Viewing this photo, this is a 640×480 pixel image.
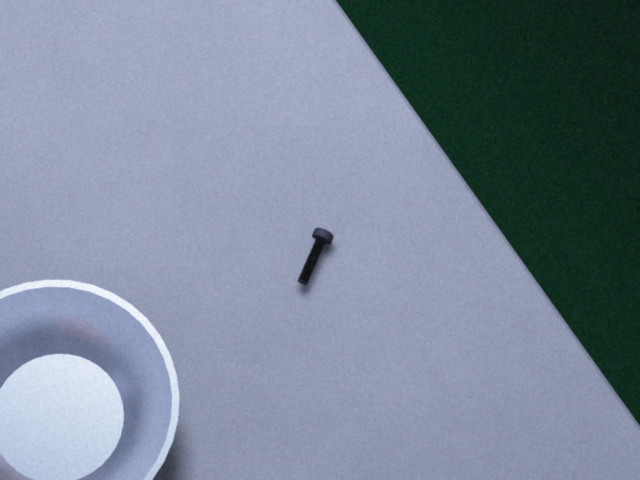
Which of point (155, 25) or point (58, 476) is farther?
point (155, 25)

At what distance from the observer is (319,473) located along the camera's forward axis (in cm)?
86.7

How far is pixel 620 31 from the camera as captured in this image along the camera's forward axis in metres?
1.097

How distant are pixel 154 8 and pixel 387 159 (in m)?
0.134

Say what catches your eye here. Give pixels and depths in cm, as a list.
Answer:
- bolt (315, 253): 89.0 cm

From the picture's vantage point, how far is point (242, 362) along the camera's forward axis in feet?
2.893

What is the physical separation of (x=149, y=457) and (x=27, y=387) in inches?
2.71

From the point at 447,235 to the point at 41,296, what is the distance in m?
0.187

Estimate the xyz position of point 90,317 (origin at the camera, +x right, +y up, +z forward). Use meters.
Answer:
(-0.102, -0.034, 0.869)

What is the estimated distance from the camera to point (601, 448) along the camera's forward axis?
87.1 centimetres

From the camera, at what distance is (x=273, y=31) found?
0.931 m

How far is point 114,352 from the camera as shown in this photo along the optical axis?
0.872 metres

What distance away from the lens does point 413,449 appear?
0.870m

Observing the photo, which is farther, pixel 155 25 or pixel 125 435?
pixel 155 25

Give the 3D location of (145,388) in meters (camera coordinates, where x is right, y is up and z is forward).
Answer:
(-0.077, -0.065, 0.865)

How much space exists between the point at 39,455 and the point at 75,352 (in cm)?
4.9

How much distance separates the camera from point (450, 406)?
876 millimetres
